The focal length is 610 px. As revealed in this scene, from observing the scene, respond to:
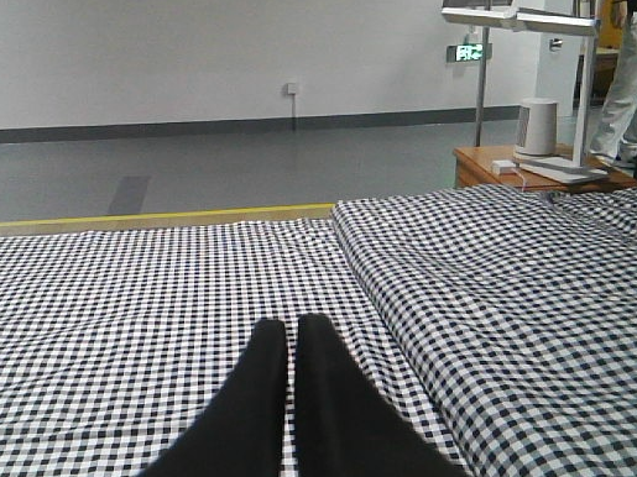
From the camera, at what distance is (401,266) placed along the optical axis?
111.1 cm

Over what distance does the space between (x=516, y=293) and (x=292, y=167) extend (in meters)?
2.738

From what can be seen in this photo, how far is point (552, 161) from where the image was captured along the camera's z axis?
6.184 feet

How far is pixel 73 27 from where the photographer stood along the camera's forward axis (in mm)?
4054

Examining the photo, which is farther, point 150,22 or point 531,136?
point 150,22

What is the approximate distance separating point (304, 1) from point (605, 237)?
3547 millimetres

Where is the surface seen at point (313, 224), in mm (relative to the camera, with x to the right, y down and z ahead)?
(-12, -34, 1480)

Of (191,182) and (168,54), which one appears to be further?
(168,54)

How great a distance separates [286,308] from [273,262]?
201 millimetres

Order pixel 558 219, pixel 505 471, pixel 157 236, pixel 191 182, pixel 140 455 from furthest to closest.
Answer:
pixel 191 182
pixel 157 236
pixel 558 219
pixel 140 455
pixel 505 471

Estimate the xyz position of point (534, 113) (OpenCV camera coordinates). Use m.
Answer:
(0.669, -0.391, 1.921)

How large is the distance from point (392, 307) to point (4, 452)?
593 mm

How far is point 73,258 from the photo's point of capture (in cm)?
131.4

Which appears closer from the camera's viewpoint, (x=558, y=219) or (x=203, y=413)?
(x=203, y=413)

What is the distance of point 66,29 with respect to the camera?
4049 millimetres

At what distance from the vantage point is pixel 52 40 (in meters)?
4.063

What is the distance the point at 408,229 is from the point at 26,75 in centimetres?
375.9

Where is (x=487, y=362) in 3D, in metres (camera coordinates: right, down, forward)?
(0.218, 0.160, 0.816)

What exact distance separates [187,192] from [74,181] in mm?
740

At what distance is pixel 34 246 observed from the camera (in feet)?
4.555

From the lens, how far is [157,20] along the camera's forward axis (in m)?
4.126

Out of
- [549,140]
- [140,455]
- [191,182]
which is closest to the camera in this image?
[140,455]

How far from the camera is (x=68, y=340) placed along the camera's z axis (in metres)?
1.010
